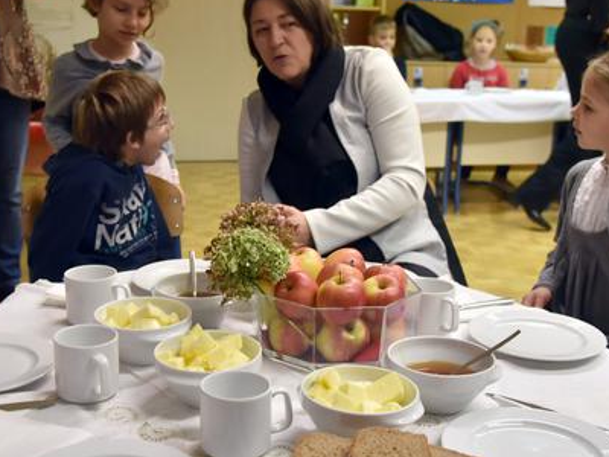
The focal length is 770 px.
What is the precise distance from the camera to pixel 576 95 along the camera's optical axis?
4.26m

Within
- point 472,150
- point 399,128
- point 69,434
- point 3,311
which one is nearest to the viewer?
point 69,434

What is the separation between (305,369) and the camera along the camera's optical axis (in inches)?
45.3

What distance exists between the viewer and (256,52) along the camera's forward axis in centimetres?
207

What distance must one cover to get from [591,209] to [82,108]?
4.50ft

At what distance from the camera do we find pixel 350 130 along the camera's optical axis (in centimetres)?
202

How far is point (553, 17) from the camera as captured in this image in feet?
23.9

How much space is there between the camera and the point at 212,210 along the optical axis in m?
5.04

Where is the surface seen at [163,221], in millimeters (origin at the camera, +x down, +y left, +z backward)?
(-20, 424, -2315)

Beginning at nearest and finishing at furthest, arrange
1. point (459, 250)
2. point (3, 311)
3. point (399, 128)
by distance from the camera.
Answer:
point (3, 311)
point (399, 128)
point (459, 250)

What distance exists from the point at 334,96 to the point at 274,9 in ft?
0.87

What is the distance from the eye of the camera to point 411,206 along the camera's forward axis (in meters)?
1.98

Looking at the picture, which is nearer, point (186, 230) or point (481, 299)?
point (481, 299)

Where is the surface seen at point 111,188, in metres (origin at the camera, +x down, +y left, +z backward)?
(-0.11, 0.53, -2.12)

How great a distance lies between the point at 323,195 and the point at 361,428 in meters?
1.19

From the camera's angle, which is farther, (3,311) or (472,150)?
(472,150)

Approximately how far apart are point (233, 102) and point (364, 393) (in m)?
6.11

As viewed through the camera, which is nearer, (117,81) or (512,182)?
(117,81)

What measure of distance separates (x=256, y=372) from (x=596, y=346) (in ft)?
1.91

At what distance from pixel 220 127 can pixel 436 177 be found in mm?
1996

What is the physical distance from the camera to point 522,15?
722 centimetres

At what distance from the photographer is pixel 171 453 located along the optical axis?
87 centimetres

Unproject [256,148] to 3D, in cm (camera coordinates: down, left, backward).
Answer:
(-22, 13, -214)
